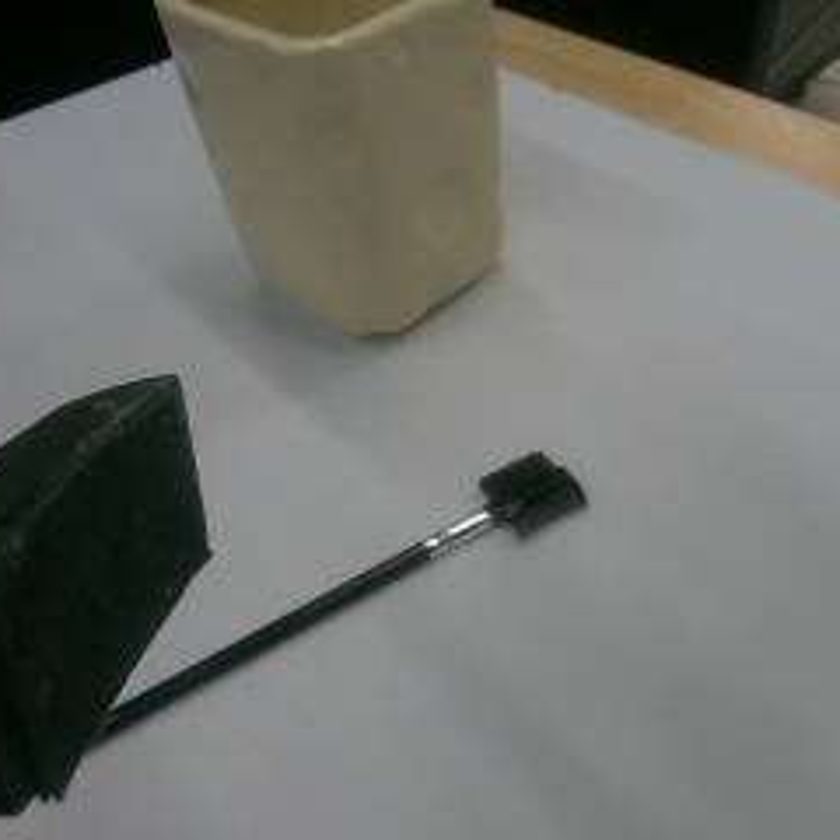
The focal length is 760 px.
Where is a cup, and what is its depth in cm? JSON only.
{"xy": [341, 89], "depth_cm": 20.3}
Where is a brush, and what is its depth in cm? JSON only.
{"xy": [533, 491], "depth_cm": 22.9}
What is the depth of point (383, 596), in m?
0.210
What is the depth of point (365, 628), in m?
0.204
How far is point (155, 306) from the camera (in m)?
0.295
